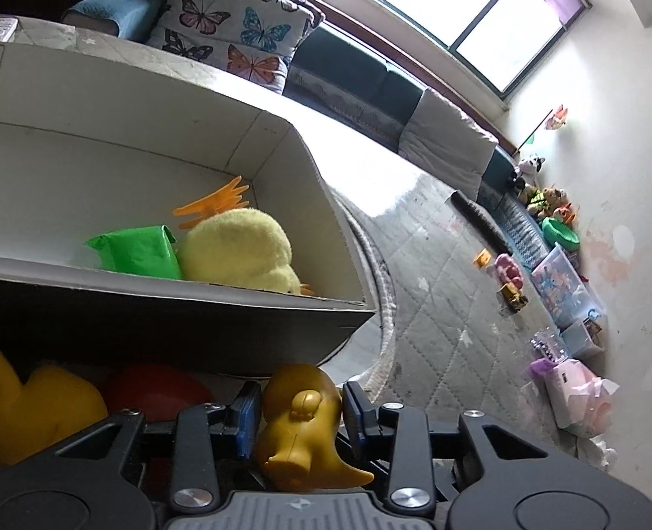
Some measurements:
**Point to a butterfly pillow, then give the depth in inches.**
(238, 28), 49.5in

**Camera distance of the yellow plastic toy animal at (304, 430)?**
4.8in

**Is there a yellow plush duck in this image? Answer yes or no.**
yes

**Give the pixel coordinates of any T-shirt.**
no T-shirt in this image

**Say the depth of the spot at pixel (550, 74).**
89.9in

